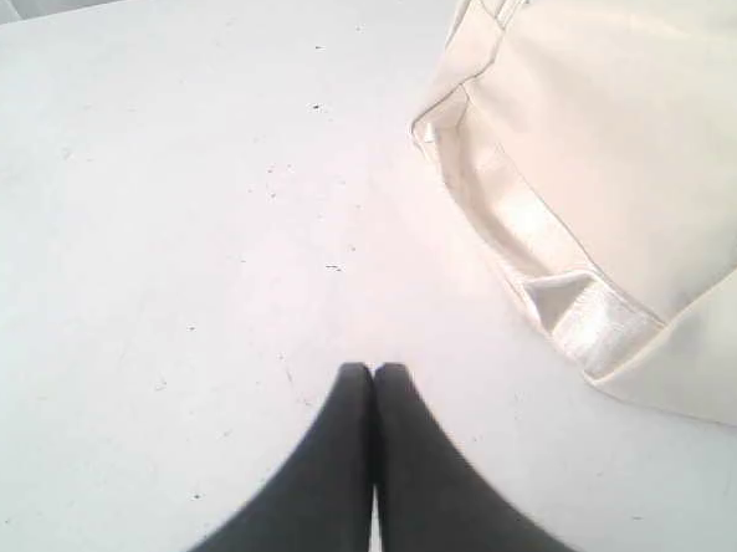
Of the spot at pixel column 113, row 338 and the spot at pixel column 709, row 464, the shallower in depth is the spot at pixel column 709, row 464.
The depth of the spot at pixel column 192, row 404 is 244mm.
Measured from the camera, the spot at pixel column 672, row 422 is 209mm away.
